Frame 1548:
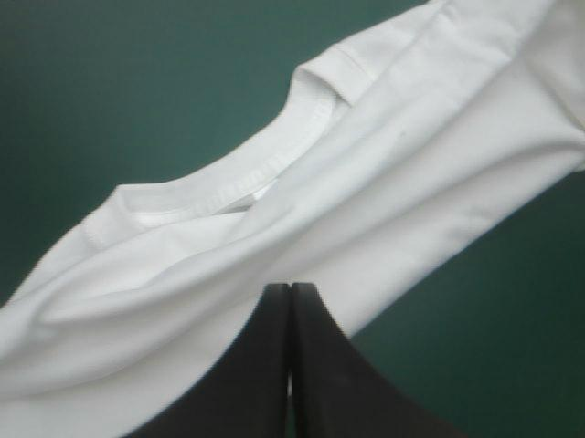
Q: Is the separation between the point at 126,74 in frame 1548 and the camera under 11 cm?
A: no
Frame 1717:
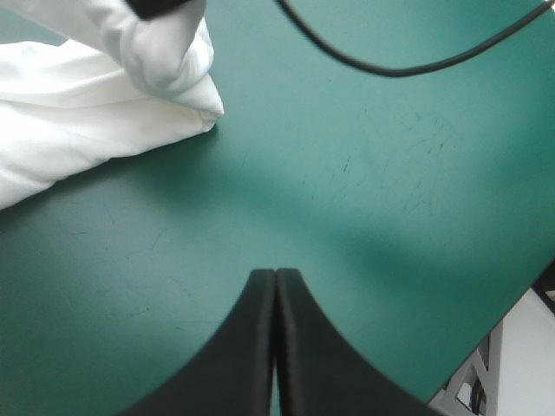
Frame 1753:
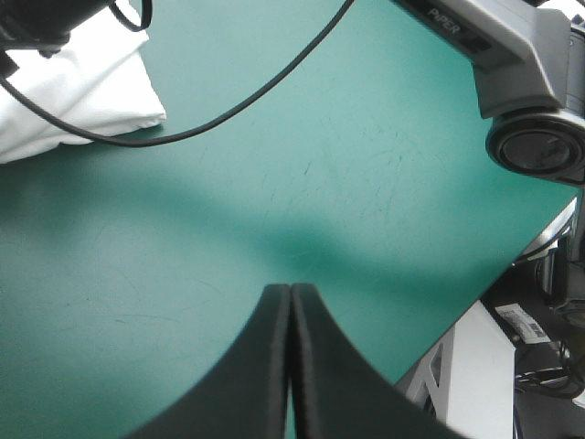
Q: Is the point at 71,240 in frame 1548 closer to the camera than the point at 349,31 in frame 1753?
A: yes
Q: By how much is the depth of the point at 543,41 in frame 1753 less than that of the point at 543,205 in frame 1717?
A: 23.6 cm
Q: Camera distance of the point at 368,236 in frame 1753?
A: about 50.3 cm
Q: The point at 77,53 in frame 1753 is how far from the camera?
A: about 43.0 cm
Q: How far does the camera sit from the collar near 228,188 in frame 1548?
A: about 25.5 cm
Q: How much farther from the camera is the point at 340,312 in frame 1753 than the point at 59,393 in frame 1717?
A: 10.8 cm
